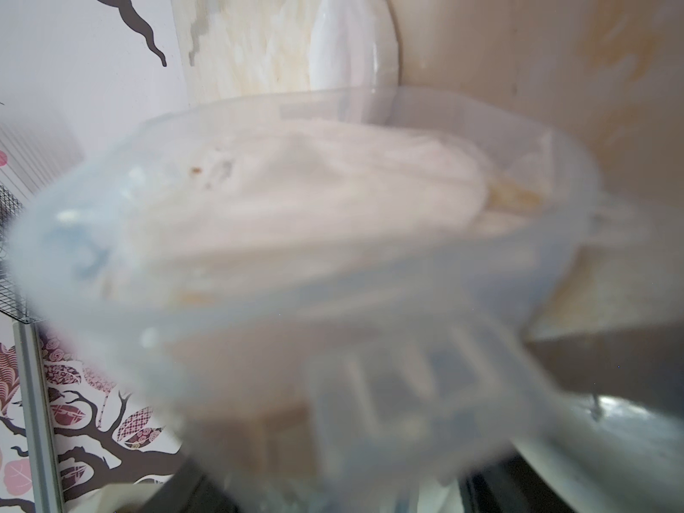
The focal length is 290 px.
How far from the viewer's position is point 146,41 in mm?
491

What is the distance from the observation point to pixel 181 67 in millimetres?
542

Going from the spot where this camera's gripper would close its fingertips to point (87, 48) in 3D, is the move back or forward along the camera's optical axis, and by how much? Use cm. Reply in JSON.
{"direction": "forward", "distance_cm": 37.4}

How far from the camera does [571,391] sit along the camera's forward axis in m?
0.071

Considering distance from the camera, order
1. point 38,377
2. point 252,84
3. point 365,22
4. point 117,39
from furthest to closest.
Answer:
1. point 38,377
2. point 117,39
3. point 252,84
4. point 365,22

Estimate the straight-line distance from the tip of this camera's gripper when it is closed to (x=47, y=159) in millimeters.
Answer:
792

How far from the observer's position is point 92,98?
529mm

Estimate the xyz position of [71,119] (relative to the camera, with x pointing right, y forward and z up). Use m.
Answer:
(-0.497, 0.543, 0.237)

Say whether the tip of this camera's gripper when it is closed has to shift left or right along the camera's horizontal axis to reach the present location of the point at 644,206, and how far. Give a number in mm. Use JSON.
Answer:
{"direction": "right", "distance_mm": 52}

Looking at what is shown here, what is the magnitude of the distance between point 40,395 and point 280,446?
89.0 cm

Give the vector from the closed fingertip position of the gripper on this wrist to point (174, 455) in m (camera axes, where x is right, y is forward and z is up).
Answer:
(-0.392, 0.606, -0.383)

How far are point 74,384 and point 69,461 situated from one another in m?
0.145

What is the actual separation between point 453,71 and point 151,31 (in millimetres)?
615

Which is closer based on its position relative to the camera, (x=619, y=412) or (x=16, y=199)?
(x=619, y=412)

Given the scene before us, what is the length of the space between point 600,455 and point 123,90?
0.740 m

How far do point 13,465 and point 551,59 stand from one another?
0.973 meters

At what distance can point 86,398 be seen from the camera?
0.694 m

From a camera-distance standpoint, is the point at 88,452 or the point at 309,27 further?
the point at 88,452

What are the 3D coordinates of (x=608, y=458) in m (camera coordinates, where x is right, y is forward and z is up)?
(0.065, 0.068, -0.045)

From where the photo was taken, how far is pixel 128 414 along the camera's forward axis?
705mm

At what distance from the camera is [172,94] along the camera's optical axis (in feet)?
1.888

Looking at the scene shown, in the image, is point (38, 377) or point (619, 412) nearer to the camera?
point (619, 412)

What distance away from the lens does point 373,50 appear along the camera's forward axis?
0.288ft

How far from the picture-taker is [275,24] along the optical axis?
161mm

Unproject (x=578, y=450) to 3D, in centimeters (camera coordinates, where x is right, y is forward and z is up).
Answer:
(6.2, 7.4, -4.7)

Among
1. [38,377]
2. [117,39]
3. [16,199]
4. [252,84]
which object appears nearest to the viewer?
[252,84]

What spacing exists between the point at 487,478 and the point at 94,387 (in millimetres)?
913
